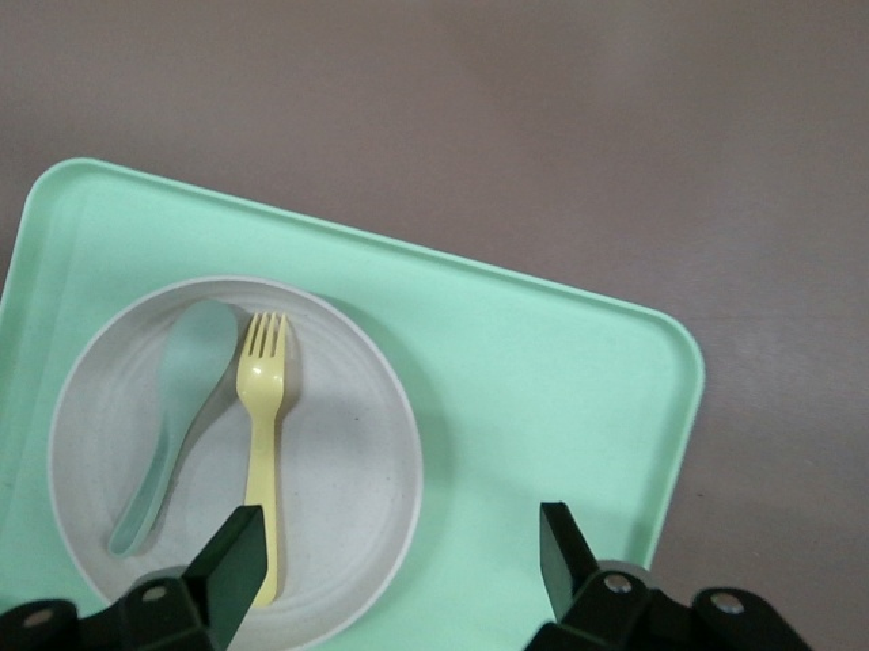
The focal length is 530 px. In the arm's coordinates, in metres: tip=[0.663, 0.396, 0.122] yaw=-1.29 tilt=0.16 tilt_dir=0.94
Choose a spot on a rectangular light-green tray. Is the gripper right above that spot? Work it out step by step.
Rectangular light-green tray: at (570, 366)
Spot straight below the gripper: (438, 440)
Error right in the image ≈ 0.071 m
Error up in the image ≈ 0.039 m
Image right, in the arm's axes = (cos(yaw), sin(yaw)) = (cos(-1.29), sin(-1.29)) = (0.277, -0.961)
Image up, in the arm's axes = (-sin(yaw), cos(yaw)) = (0.961, 0.277)
Move = error right × image right + error up × image up = 0.071 × (0.277, -0.961) + 0.039 × (0.961, 0.277) = (0.057, -0.057) m
New position = tip + move = (0.663, 0.396) + (0.057, -0.057) = (0.720, 0.339) m
Length of the move = √(0.057² + (-0.057)²) = 0.081 m
Lined up (within 0.02 m)? 0.081 ≥ 0.02, so no
